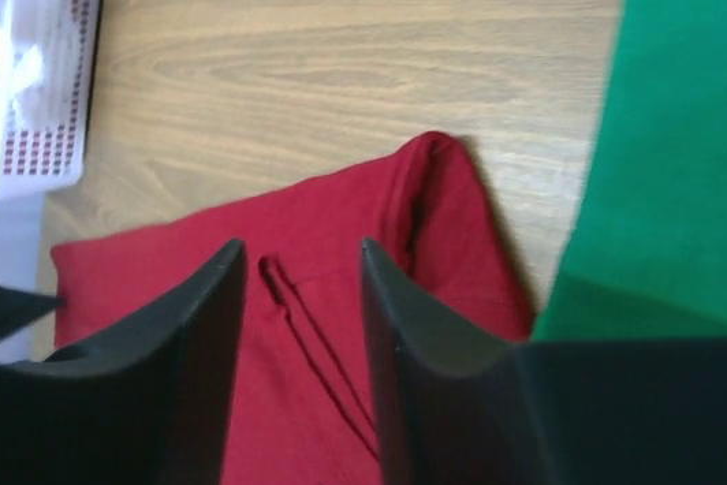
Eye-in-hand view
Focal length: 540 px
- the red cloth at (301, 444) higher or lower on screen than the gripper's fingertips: Lower.
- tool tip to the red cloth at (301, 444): 22 cm.
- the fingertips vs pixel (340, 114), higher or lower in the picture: Lower.
